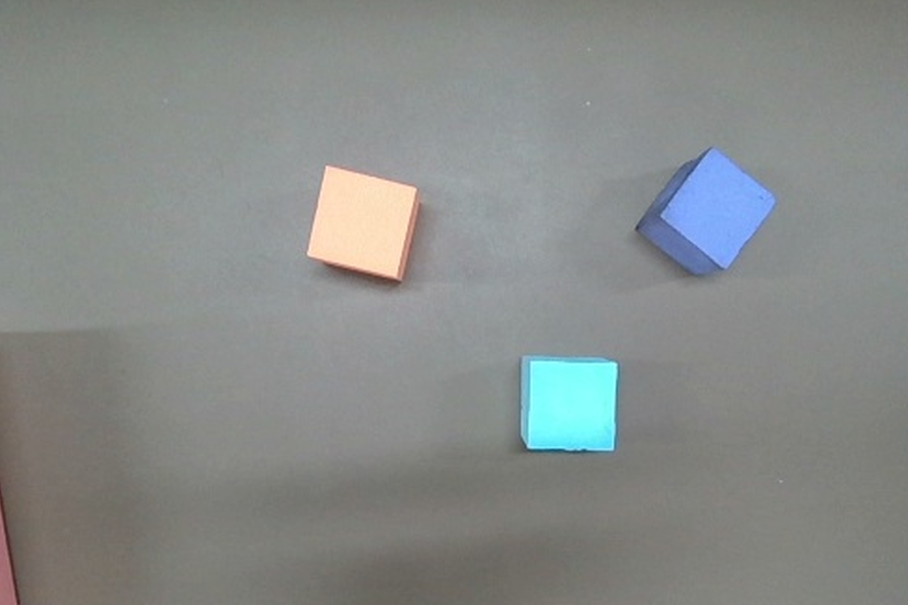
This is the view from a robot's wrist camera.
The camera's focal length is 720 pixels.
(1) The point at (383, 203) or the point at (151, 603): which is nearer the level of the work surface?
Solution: point at (151, 603)
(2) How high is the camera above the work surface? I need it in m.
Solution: 0.542
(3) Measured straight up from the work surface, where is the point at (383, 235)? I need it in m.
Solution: 0.063
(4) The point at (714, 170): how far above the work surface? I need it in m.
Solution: 0.061
